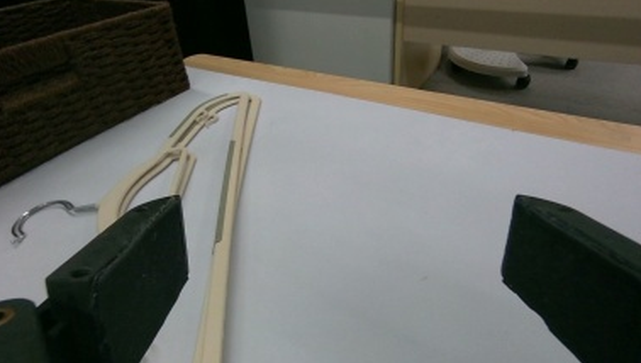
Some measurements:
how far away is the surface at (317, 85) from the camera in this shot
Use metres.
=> 0.561 m
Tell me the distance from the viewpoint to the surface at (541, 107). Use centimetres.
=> 157.5 cm
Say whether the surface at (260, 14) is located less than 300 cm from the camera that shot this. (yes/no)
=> yes
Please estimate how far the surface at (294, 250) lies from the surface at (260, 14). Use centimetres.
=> 158.1 cm
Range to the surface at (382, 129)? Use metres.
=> 0.408 m
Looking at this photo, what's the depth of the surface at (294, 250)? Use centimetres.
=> 28.2 cm
